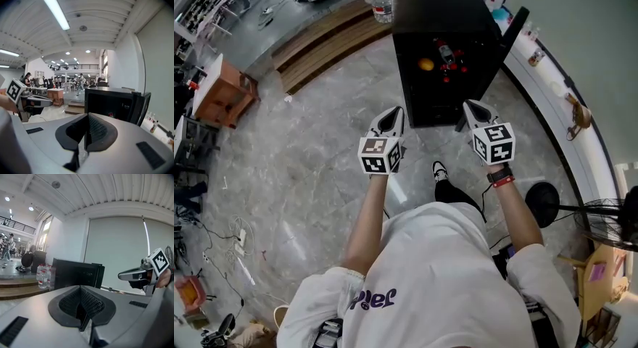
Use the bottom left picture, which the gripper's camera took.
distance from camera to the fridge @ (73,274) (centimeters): 67
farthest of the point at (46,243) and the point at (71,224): point at (46,243)
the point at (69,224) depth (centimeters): 196
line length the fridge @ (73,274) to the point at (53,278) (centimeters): 33
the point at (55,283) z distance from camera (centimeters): 32
